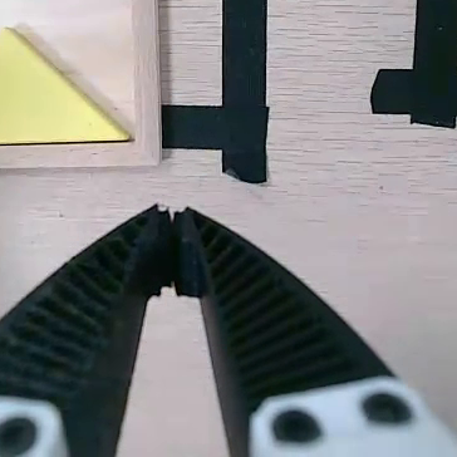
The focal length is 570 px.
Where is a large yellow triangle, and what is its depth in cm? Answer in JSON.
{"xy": [14, 101], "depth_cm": 23.9}
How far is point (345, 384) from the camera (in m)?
0.082
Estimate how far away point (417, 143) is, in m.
0.242
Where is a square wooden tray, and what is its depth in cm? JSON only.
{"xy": [142, 5], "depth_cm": 23.5}
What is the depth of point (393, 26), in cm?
23.6
